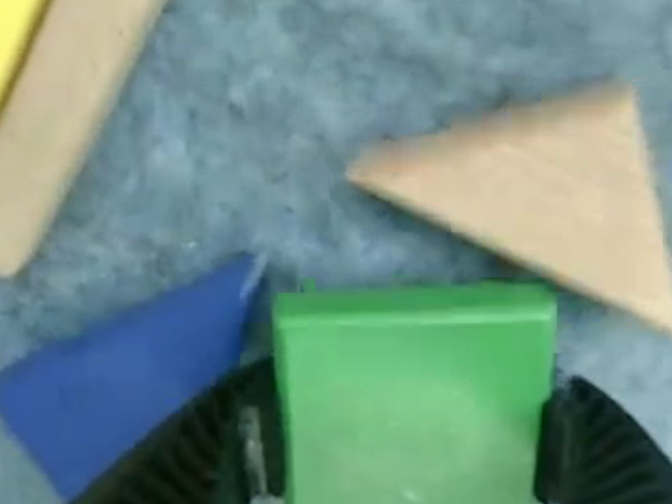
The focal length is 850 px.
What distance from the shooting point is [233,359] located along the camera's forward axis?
0.396 ft

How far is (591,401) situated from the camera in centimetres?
11.0

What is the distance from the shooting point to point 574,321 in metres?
0.120

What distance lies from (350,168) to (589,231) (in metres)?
0.031

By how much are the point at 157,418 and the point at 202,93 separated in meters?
0.047

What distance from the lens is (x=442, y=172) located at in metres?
0.099

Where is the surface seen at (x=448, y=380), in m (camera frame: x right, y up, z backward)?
(0.014, -0.016, -0.108)

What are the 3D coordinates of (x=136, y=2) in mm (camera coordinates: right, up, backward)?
(-22, 28, -95)

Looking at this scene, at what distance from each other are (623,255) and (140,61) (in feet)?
0.211

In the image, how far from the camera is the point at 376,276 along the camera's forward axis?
11.9 centimetres

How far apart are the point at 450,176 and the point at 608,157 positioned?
0.72 inches

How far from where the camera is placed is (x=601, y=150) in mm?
97

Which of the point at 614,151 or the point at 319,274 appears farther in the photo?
the point at 319,274

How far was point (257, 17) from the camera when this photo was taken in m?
0.104

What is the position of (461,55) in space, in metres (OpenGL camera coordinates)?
(0.015, 0.024, -0.103)

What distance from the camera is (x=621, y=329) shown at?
120 mm

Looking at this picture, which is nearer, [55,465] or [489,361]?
[489,361]

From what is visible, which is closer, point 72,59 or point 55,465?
point 72,59

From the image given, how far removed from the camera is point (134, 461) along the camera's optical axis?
99mm

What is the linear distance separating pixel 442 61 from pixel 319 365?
4.1 cm

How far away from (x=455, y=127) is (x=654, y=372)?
4.9 cm
